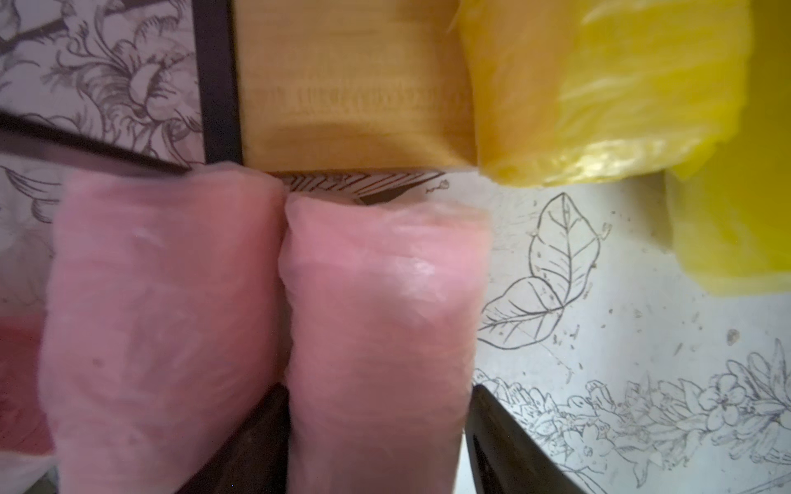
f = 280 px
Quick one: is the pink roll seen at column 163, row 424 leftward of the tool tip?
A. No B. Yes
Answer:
B
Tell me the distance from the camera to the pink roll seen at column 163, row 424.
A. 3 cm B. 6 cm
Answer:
B
